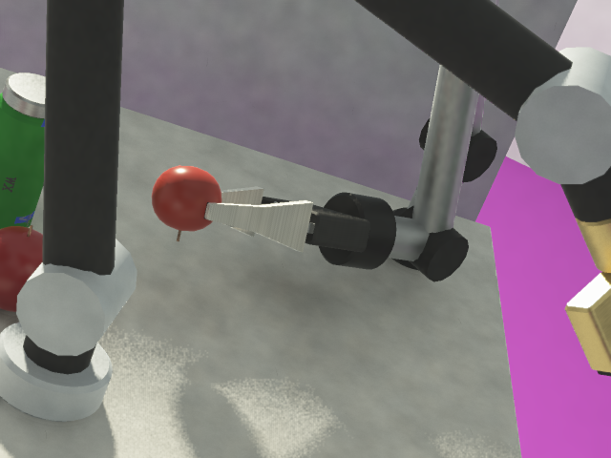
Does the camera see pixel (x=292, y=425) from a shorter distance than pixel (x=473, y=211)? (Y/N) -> Y.
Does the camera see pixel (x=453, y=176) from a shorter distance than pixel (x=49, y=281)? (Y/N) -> N.
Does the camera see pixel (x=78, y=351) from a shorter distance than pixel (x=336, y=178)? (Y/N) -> Y.
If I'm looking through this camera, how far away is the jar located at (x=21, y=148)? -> Around 5.3 feet.
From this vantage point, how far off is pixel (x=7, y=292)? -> Around 5.1 feet.
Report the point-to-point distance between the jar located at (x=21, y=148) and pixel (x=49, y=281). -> Around 0.8 feet.
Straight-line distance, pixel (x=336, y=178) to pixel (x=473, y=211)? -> Around 0.7 feet.
